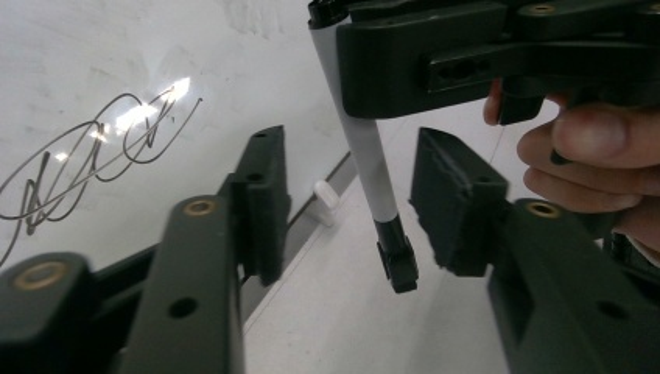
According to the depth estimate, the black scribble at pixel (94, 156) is 15.3 cm from the camera.
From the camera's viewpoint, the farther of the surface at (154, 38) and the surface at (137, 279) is the surface at (154, 38).
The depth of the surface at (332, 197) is 23.6 cm.
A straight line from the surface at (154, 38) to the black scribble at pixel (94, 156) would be 7.2 cm long.
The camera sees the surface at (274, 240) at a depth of 8.8 cm.
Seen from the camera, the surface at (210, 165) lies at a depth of 18.9 cm.
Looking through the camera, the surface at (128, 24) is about 17.2 cm away.
